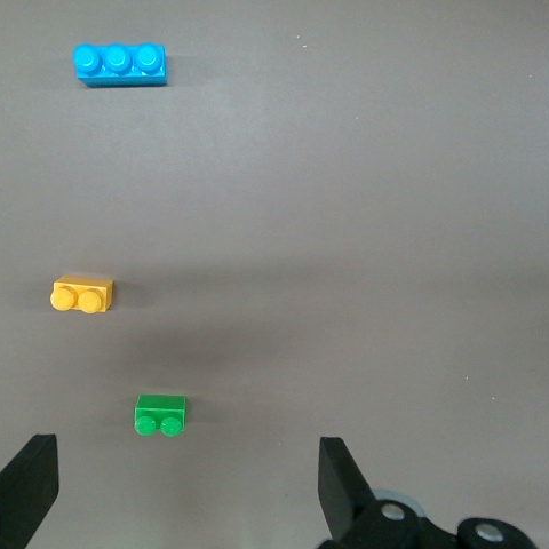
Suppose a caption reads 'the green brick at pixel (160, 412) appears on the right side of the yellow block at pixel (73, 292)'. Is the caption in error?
No.

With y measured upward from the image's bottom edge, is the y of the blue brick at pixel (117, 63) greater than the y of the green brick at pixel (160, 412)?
Yes.

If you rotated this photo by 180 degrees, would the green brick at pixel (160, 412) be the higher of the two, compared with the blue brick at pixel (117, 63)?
Yes.

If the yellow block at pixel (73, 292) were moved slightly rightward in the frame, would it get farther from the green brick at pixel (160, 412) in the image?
No.

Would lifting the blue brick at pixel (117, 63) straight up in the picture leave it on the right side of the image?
No.

